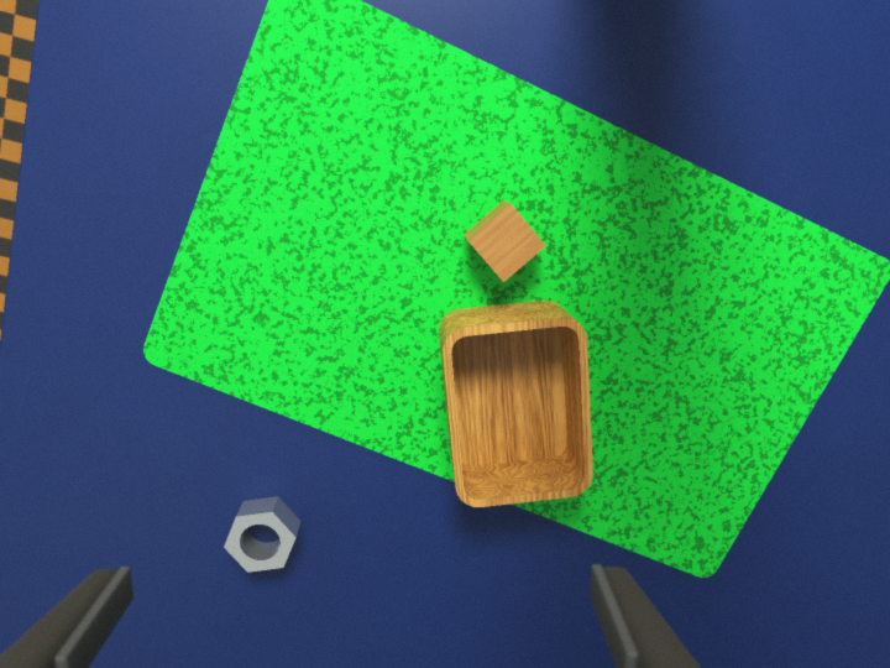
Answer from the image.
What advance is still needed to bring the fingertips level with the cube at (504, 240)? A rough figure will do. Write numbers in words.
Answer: Twenty-seven centimetres.
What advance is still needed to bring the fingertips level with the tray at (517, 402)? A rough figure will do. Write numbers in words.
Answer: Thirty centimetres.
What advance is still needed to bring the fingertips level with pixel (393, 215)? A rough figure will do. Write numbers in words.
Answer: Thirty centimetres.
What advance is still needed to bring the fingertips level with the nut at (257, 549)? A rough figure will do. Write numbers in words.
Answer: Twenty-nine centimetres.
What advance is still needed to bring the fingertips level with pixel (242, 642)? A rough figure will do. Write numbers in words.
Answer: Thirty centimetres.
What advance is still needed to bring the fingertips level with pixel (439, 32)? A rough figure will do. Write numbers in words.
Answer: Thirty-one centimetres.
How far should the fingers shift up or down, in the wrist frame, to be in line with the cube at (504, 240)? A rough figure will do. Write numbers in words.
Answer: Two centimetres up.
